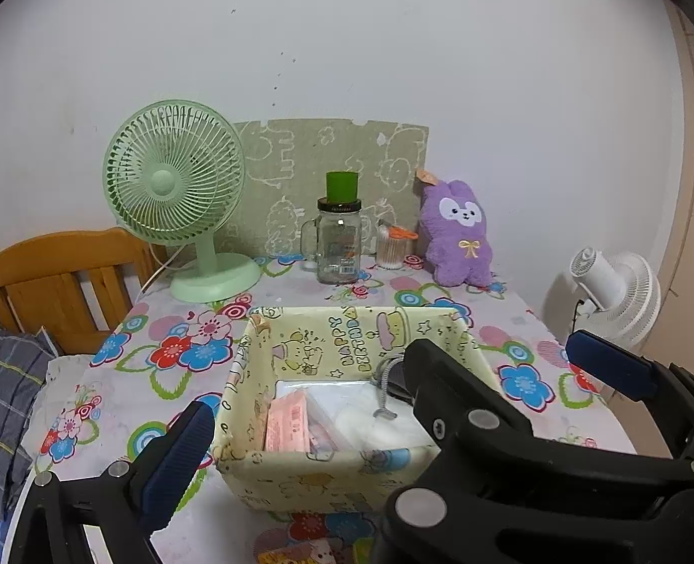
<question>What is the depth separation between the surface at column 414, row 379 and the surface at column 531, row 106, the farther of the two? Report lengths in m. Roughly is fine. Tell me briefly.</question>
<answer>That's about 0.44 metres.</answer>
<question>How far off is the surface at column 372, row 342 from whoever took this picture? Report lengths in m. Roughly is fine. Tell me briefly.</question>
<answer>Around 0.29 metres.</answer>
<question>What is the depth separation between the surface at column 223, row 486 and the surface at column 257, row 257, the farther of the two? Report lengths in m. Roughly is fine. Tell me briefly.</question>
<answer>0.45 metres more distance.</answer>
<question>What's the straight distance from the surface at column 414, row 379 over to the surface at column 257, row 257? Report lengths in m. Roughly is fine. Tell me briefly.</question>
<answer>Just about 0.60 metres.</answer>
